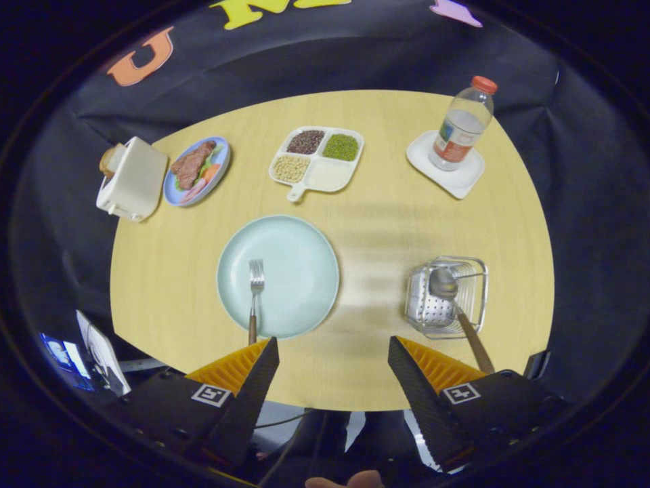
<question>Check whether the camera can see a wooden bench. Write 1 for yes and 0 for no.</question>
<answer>0</answer>
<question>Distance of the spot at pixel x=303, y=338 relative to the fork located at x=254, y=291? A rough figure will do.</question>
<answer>113 millimeters</answer>
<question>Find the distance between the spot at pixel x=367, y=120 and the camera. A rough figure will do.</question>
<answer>399 millimeters</answer>
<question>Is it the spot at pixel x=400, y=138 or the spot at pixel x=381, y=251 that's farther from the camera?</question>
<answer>the spot at pixel x=400, y=138</answer>
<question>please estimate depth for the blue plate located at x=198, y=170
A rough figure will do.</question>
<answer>410 millimeters</answer>
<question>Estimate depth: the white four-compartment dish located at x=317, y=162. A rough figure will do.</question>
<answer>372 millimeters</answer>
